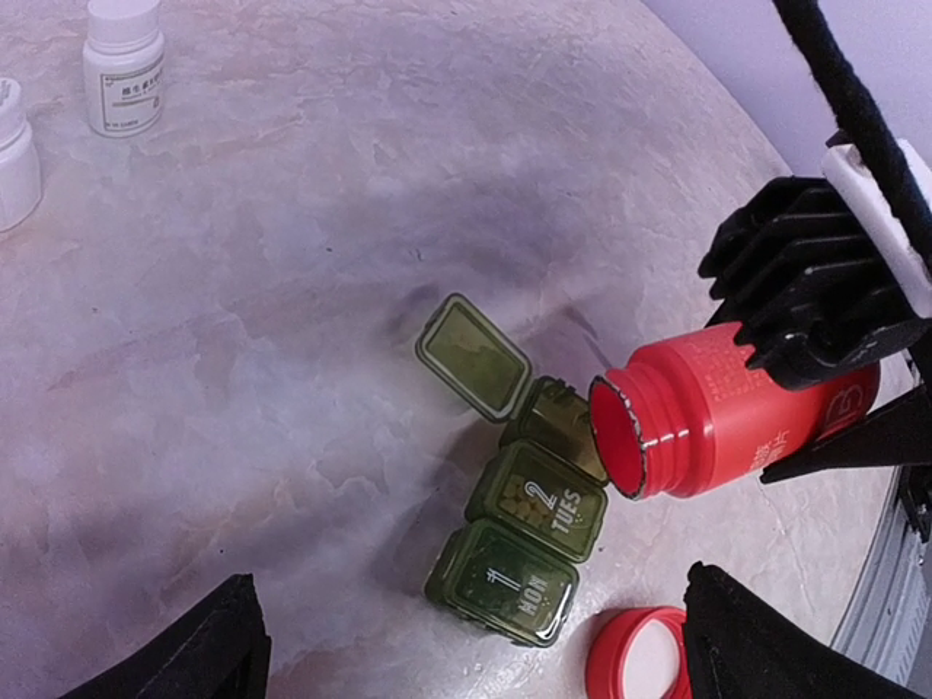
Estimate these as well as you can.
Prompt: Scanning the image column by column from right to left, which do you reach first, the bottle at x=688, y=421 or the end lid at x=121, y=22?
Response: the bottle

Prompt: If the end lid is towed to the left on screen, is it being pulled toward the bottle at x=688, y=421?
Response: no

